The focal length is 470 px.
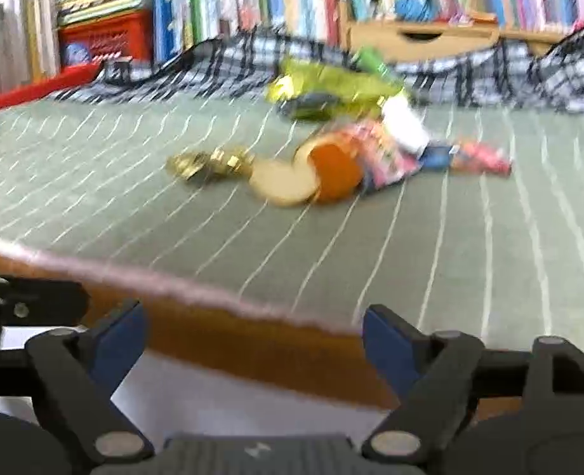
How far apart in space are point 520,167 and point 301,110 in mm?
212

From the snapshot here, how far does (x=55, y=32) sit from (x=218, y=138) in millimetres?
628

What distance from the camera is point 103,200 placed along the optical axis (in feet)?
1.16

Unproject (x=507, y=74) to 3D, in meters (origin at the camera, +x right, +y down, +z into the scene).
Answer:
(0.337, -0.243, 0.648)

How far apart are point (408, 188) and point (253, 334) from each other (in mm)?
168

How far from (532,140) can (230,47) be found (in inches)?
22.41

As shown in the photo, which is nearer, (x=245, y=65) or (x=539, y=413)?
(x=539, y=413)

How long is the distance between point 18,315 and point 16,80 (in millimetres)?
808

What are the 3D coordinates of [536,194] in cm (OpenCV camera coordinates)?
(17.9, -2.8, 31.4)

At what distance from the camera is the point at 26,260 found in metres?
0.29

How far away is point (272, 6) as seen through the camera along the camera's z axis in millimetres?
790

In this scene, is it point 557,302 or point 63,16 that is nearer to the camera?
point 557,302

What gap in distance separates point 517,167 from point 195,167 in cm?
26.1

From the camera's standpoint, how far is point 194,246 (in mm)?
283

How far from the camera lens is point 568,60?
1.934ft

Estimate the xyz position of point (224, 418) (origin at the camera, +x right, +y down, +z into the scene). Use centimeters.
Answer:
(-4.7, 13.2, 32.5)

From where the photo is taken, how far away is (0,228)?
31.8cm

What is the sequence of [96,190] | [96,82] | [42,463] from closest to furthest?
[42,463] → [96,190] → [96,82]

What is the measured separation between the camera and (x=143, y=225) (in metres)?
0.31

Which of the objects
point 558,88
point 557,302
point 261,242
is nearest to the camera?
point 557,302

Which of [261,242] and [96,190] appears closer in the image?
[261,242]

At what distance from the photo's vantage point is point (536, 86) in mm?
619

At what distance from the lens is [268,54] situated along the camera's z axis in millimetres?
761
